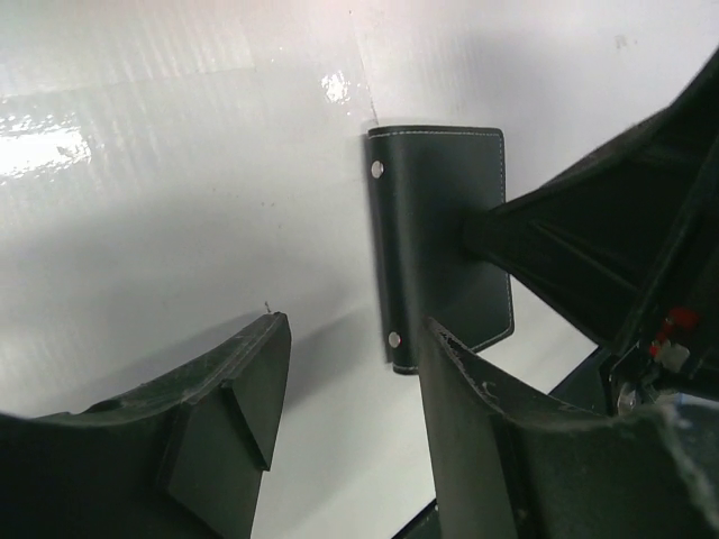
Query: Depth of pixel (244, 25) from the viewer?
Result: 15.1 cm
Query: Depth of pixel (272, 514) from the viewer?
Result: 17.3 cm
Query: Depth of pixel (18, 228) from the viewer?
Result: 12.0 cm
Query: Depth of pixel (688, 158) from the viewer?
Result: 11.5 cm
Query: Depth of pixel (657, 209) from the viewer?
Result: 12.8 cm
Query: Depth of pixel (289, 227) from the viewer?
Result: 16.7 cm
